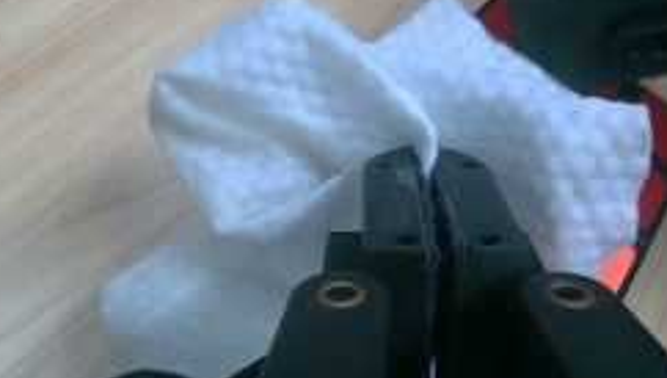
camera range to the crumpled white wipe @ (290, 97): 90 millimetres
range offset pixel (81, 6) behind pixel (64, 365): 43 millimetres
farther target (pixel (147, 37), pixel (417, 269)): pixel (147, 37)
3D distance between the crumpled white wipe @ (290, 97) and pixel (417, 269): 36 millimetres
distance camera to pixel (376, 144): 90 millimetres
nearer to lens (pixel (469, 365) / pixel (56, 106)): pixel (469, 365)
